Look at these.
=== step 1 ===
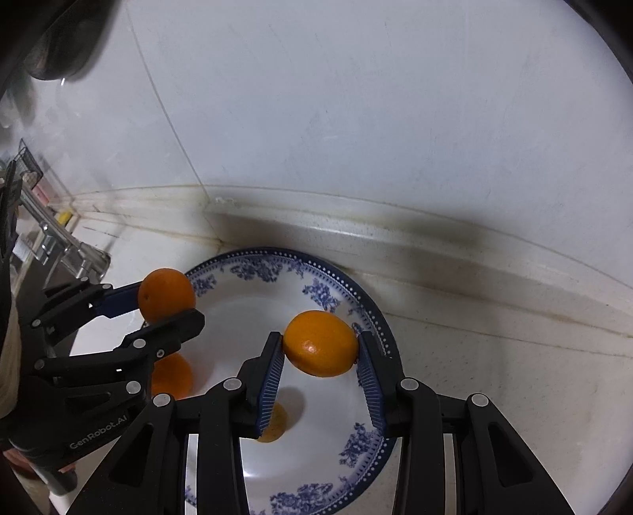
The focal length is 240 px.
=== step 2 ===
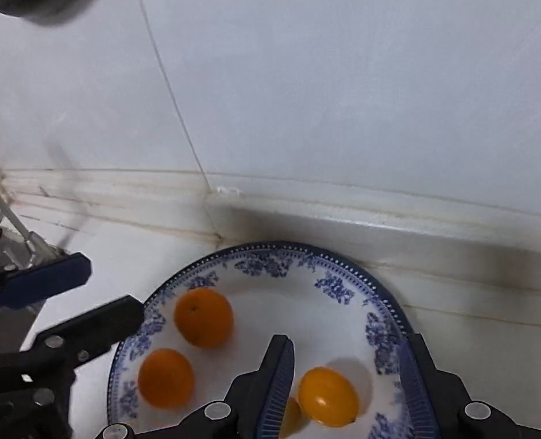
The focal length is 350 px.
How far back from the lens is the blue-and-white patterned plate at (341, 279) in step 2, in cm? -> 23.7 centimeters
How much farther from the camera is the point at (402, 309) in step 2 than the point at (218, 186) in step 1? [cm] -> 2.7 centimeters
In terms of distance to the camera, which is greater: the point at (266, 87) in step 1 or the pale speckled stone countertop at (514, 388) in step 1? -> The pale speckled stone countertop at (514, 388) in step 1
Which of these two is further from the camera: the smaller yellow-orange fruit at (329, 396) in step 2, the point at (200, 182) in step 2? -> The point at (200, 182) in step 2
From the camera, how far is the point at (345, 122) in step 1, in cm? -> 10.5 centimeters
